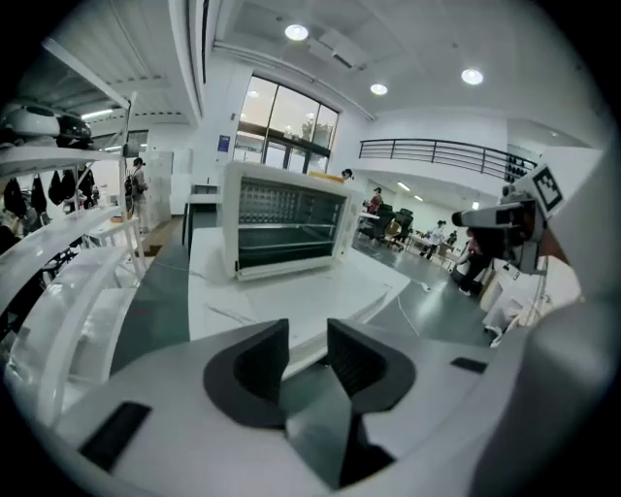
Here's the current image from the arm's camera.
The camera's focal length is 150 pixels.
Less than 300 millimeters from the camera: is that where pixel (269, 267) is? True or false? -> False
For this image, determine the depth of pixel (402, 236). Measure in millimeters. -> ~3605 millimeters
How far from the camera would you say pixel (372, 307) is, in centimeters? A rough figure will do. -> ~33 centimeters
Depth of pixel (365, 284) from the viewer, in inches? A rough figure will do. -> ~17 inches
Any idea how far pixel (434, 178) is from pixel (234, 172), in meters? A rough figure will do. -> ~5.41 meters
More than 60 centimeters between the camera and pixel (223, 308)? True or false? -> False
